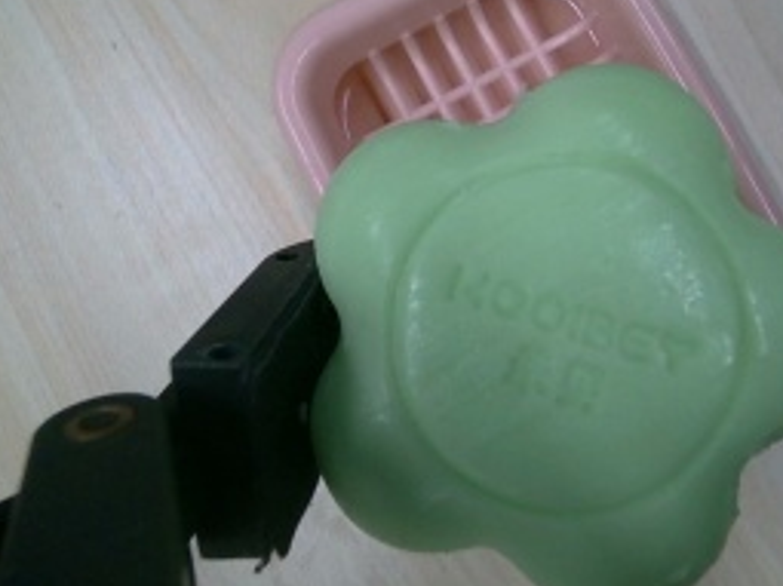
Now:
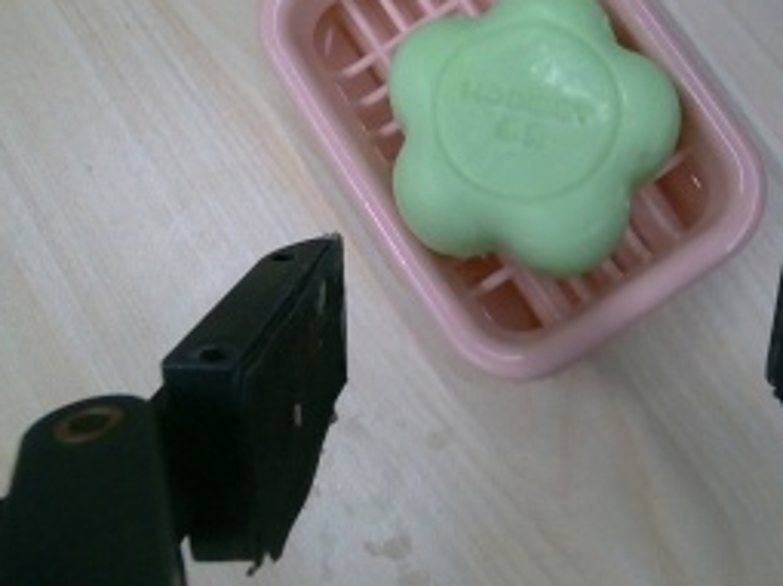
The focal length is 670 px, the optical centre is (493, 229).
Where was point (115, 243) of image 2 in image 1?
[82, 295]
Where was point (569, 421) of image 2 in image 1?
hidden
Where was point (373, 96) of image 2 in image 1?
hidden
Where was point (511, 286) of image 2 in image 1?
hidden
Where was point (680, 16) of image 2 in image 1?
[738, 106]
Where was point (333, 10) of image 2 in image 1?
[359, 68]
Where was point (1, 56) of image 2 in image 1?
out of view
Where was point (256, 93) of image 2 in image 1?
[258, 140]
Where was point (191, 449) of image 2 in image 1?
on the gripper
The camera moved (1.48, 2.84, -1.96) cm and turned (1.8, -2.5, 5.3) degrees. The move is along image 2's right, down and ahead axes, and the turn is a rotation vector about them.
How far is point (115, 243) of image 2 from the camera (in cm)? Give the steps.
In image 1: (82, 295)
Lens distortion: small
Corrected for the turn = (82, 295) rotated by (-1.8, 2.5, -5.3) degrees = (128, 350)
Shift in y = 350 − 243 = 107 px
Pixels from centre = 350 − 229 = 121 px
Depth = (focal length × move down − pixels from centre × move ahead) ÷ shift = (670 × 2.84 − 121 × (-1.96)) ÷ 107 = (1902.8 − (-237.16)) ÷ 107 = 2139.96 ÷ 107 = 20.0 cm
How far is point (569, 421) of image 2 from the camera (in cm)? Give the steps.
In image 1: hidden, so can't triangulate
Depth ≈ 18.2 cm
